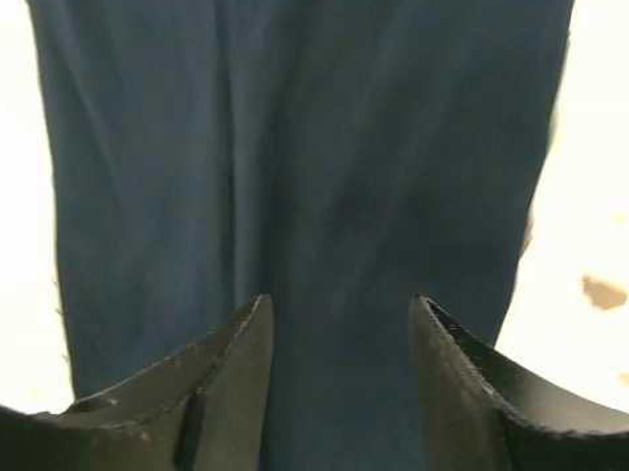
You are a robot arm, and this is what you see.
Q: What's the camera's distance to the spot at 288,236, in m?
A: Around 0.225 m.
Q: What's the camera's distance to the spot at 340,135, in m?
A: Around 0.205 m.
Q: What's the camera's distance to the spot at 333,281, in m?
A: Around 0.225 m.
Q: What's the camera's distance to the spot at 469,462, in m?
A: Around 0.075 m.
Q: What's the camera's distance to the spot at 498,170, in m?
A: Around 0.188 m.
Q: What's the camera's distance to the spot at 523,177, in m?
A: Around 0.186 m.
